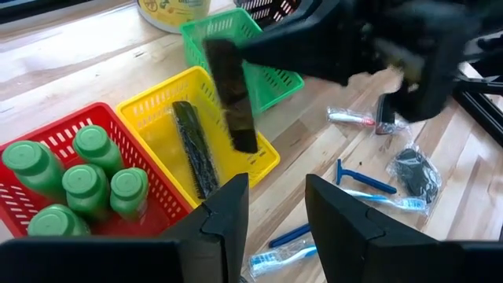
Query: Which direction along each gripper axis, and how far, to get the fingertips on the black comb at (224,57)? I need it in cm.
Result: 3 left, 5 up, 9 forward
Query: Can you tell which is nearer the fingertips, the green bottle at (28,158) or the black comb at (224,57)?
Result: black comb
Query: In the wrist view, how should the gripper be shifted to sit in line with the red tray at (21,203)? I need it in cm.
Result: 22 left, 7 down
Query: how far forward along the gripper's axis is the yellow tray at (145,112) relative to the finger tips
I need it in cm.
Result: 19
